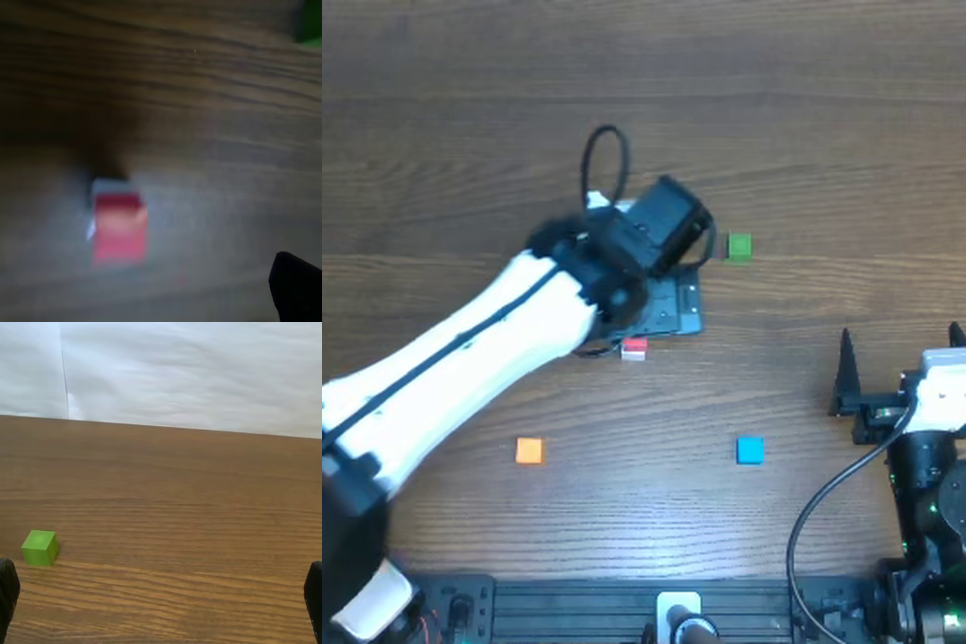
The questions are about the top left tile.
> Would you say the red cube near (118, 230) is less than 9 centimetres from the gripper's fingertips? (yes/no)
yes
